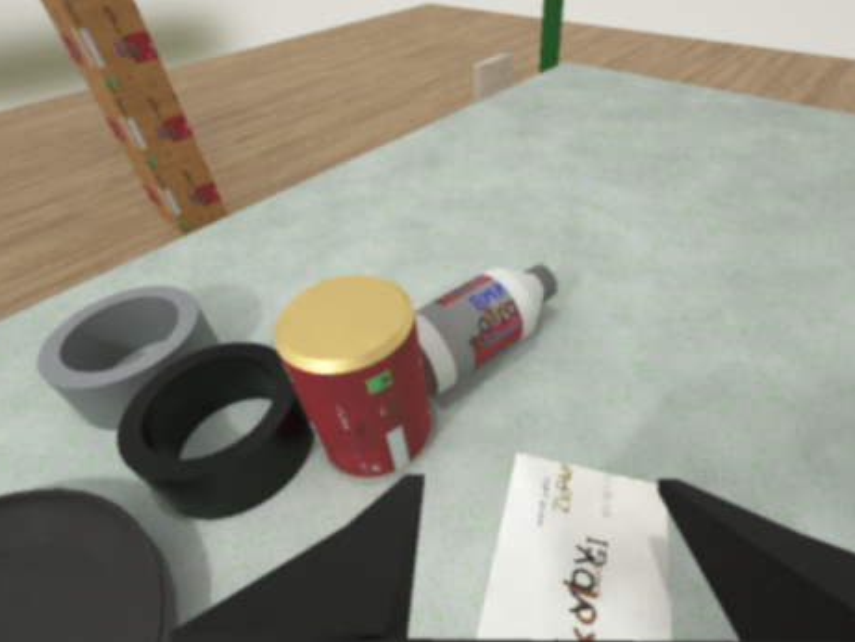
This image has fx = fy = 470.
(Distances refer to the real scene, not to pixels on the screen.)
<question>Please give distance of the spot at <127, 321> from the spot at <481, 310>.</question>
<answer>approximately 28 cm</answer>
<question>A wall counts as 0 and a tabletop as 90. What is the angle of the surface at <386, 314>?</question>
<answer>approximately 90 deg</answer>
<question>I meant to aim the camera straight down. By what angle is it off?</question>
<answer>approximately 47 deg</answer>
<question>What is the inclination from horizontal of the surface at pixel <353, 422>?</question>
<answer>approximately 90 deg</answer>
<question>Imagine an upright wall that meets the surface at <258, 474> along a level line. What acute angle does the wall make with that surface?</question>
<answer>approximately 0 deg</answer>
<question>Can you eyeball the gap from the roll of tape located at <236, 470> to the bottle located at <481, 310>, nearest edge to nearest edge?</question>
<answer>approximately 7 cm</answer>
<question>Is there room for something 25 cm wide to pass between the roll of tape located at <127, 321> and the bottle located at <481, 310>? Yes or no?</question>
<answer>no</answer>
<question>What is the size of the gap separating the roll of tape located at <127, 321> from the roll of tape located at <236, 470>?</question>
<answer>approximately 1 cm</answer>
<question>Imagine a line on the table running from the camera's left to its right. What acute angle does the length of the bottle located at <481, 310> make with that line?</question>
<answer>approximately 36 deg</answer>
